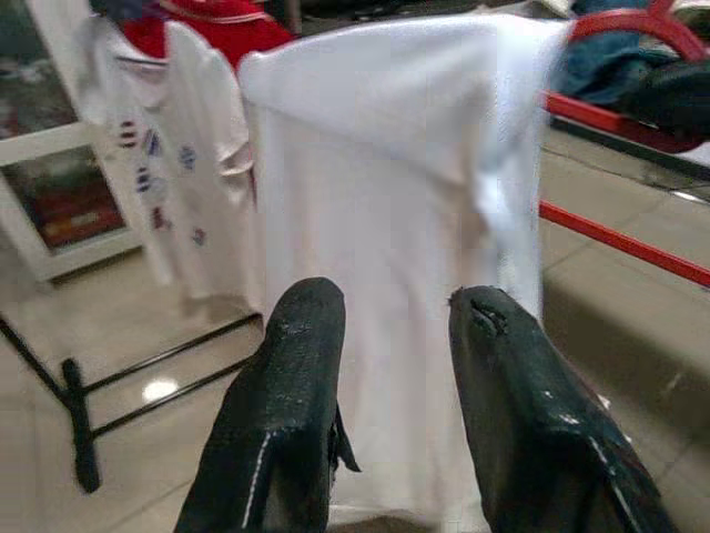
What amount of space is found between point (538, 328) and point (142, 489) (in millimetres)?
1044

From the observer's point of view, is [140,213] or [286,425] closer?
[286,425]

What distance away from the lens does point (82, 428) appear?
995 mm

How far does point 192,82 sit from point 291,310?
78.7 centimetres

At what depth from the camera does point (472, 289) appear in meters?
0.092

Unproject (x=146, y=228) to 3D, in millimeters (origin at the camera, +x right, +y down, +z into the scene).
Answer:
(-452, -87, 961)

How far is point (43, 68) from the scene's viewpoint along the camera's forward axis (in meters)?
1.134

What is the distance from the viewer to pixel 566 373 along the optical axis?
6.5 centimetres

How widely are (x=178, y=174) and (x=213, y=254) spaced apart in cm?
19.6

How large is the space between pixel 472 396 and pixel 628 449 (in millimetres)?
26

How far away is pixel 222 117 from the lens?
76.7 cm

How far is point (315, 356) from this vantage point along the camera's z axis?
7.0 centimetres

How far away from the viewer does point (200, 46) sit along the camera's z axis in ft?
2.286

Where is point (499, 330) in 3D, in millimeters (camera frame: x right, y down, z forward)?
(23, 10, 74)

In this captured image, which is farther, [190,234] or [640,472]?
[190,234]

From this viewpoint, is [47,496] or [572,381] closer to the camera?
[572,381]

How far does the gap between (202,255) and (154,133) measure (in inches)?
11.24

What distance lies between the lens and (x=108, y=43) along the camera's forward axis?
748 millimetres

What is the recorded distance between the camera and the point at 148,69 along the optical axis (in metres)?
0.762

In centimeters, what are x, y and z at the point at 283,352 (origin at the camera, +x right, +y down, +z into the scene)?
(-1.1, 1.3, 7.0)

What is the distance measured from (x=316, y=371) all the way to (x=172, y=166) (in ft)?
2.952
